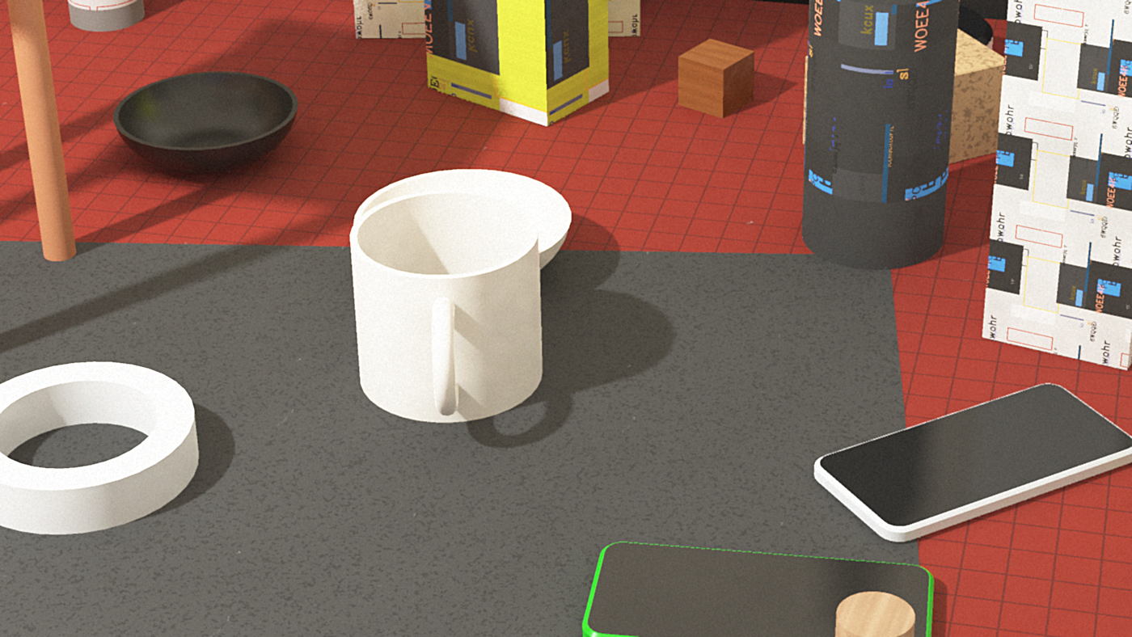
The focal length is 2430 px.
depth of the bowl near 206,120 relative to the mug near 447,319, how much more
13.1 inches
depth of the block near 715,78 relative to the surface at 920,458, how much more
12.8 inches
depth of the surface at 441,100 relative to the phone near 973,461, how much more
14.4 inches
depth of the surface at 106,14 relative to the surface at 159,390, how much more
16.7 inches
